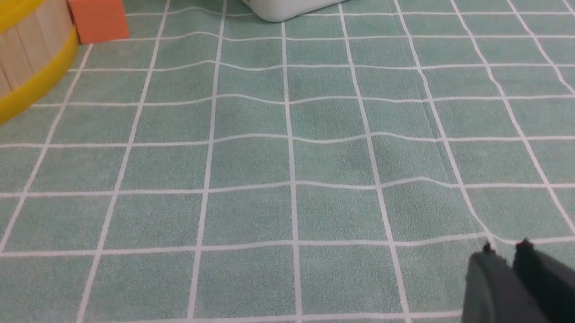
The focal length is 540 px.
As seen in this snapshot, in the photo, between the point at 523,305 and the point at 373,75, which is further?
the point at 373,75

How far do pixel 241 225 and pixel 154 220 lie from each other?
0.04 m

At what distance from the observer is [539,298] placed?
0.09m

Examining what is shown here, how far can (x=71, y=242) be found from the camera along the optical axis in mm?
272

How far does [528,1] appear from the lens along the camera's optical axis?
0.46m

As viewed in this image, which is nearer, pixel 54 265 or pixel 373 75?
pixel 54 265

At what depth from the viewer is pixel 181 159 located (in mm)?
316

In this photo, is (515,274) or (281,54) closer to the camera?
(515,274)

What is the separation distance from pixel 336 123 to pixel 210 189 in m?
0.09

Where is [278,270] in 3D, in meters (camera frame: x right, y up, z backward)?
(-0.004, -0.052, -0.259)

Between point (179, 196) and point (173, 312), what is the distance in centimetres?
7.1

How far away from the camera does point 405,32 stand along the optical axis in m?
0.42

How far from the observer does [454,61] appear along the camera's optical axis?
392mm

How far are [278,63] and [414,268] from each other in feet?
0.62

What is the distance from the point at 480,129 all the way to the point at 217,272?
0.19m

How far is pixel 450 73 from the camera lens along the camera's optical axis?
380 mm

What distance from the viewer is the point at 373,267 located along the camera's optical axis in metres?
0.26

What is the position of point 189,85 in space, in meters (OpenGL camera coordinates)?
(-0.066, 0.052, -0.368)

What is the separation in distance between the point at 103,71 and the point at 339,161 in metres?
0.18

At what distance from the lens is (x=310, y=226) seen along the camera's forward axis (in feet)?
0.91

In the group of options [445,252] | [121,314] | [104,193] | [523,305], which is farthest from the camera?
[104,193]

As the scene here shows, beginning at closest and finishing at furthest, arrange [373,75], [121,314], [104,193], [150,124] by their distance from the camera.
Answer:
[121,314], [104,193], [150,124], [373,75]

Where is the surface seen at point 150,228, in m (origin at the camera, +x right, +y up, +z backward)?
(-0.070, -0.034, -0.278)
